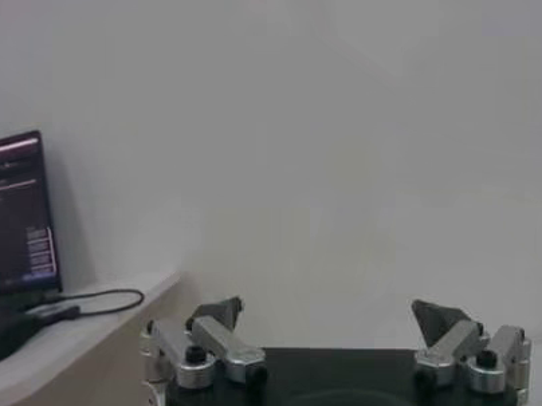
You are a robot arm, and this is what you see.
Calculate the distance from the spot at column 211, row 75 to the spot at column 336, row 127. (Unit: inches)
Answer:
7.7 in
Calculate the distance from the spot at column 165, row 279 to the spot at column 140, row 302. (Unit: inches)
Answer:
4.3 in
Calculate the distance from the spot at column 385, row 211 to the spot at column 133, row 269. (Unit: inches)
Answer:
15.5 in
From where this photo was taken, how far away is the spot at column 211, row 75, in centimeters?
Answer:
65.0 cm
